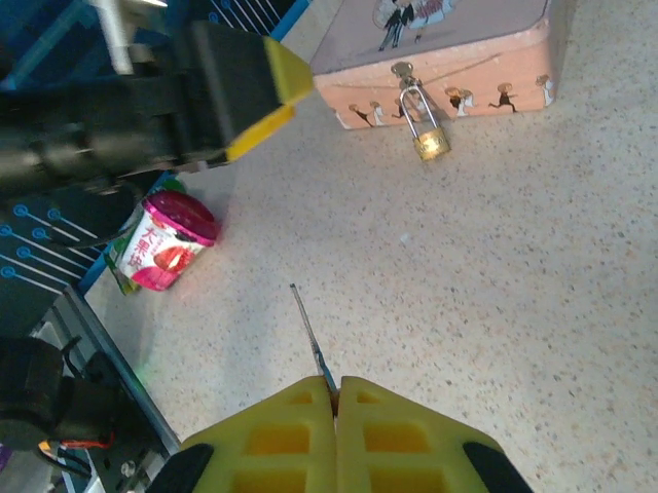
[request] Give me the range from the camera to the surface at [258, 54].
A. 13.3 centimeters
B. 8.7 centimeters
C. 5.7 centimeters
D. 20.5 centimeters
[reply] D
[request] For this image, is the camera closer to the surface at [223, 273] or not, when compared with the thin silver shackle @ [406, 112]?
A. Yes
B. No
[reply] B
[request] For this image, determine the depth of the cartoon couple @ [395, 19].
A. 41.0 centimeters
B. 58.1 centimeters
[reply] A
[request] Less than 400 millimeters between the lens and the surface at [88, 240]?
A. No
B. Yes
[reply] A
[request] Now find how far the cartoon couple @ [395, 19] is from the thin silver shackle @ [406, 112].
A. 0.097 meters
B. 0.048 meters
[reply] A
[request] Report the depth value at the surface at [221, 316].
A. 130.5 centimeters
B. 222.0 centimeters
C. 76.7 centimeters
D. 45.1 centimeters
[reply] D
